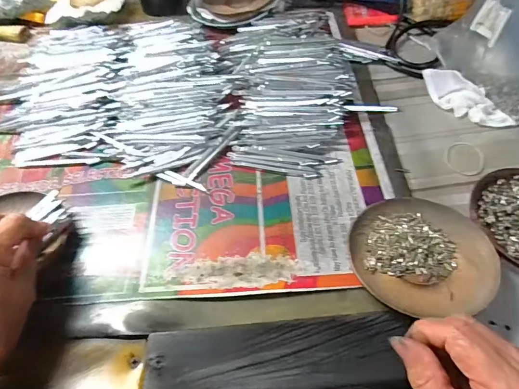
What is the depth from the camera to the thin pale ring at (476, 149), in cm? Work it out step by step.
Edges: (443, 159), (484, 159)
Actual size across the line of sight ≈ 4.3 cm
Apparent size = 484 - 443 = 41 px
Focal length ≈ 370 px
Distance = focal length × actual size / apparent size = 370 × 4.3 / 41 = 38.8 cm
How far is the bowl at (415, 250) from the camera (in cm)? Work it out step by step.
Edges: (349, 256), (499, 256)
Actual size across the line of sight ≈ 12.7 cm
Apparent size = 499 - 349 = 150 px
Distance = focal length × actual size / apparent size = 370 × 12.7 / 150 = 31.3 cm
